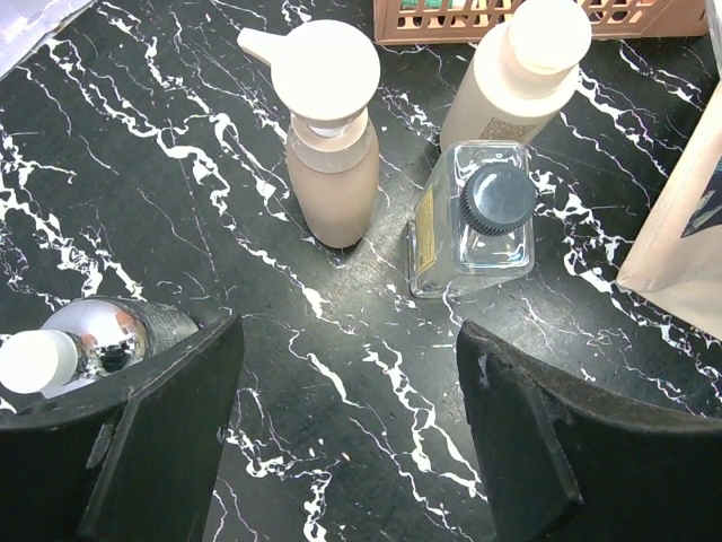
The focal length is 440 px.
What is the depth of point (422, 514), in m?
0.364
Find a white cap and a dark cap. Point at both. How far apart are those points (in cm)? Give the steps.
White cap: pixel (38, 358), depth ≈ 21.5 cm
Dark cap: pixel (498, 200), depth ≈ 21.3 cm
Difference in the image plane ≈ 23.7 cm
Depth difference = 21.5 − 21.3 = 0.2 cm
Total distance = √(difference in the image plane² + depth difference²) = √(23.7² + 0.2²) = 23.7 cm
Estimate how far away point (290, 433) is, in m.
0.372
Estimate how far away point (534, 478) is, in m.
0.084
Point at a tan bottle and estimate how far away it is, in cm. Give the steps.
Position in the image: (522, 73)
Opposite edges: (472, 60), (566, 101)
Apparent span = √((566 − 472)² + (101 − 60)²) = 103 px
Physical span ≈ 6.6 cm
Depth = focal length × physical span ÷ apparent span = 440 × 6.6 ÷ 103 = 28.2 cm
